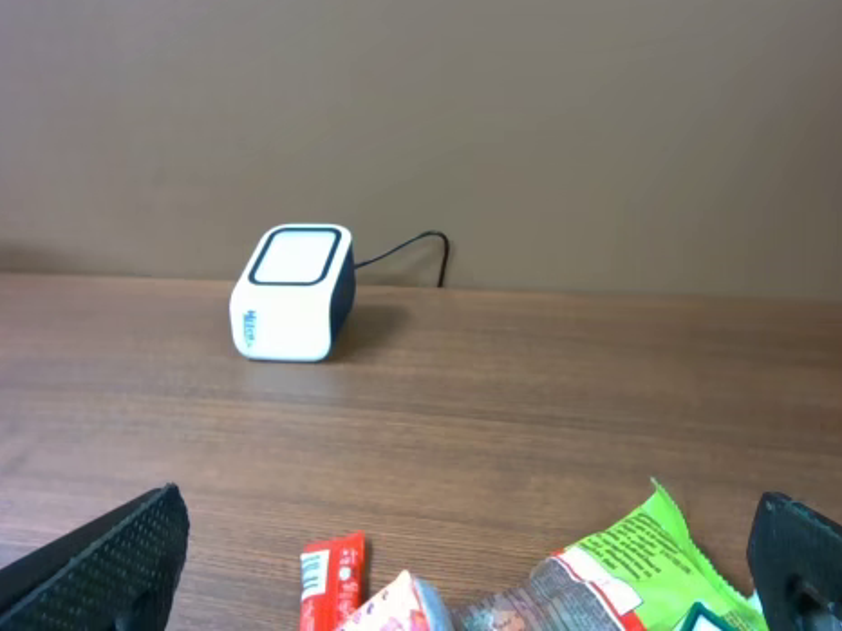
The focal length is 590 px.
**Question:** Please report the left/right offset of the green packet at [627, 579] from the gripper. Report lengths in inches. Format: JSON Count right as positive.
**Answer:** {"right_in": 2.8}

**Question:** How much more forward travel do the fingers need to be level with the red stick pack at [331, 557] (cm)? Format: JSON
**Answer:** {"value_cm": 15.1}

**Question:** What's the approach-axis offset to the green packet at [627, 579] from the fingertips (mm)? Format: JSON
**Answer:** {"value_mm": 119}

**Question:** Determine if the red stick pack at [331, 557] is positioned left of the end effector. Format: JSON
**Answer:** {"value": true}

